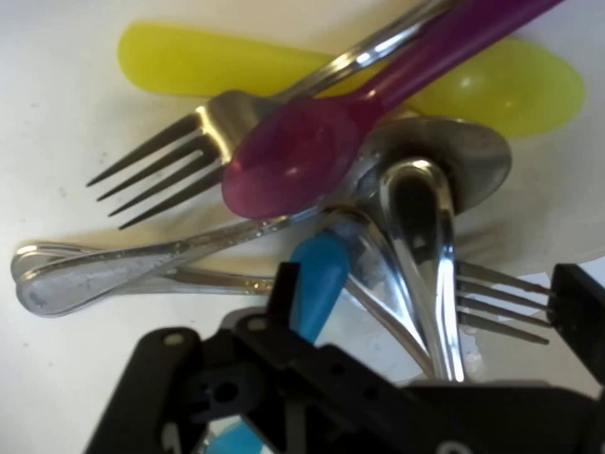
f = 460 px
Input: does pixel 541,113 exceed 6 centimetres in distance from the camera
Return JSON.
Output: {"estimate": true}
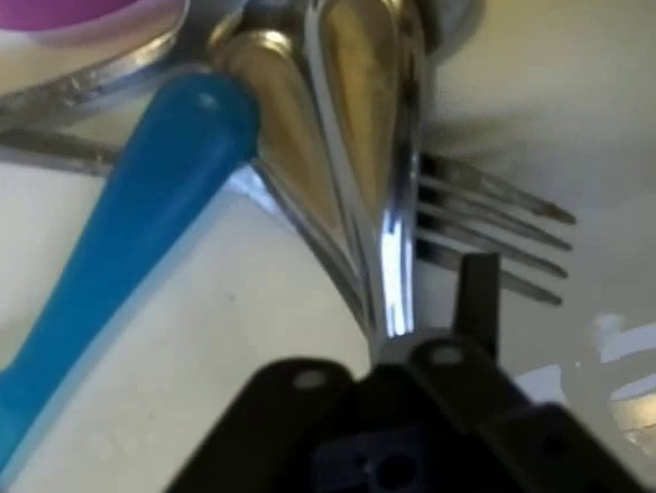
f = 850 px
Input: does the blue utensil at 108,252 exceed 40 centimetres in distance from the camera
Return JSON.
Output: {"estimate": false}
